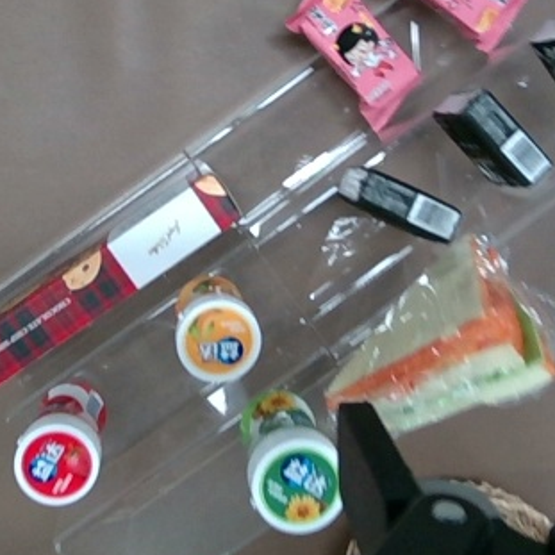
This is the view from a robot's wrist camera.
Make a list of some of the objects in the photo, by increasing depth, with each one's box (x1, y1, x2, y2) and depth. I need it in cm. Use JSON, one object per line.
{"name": "small black box", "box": [434, 89, 553, 187], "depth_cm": 46.6}
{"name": "small black box", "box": [339, 168, 462, 243], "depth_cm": 46.7}

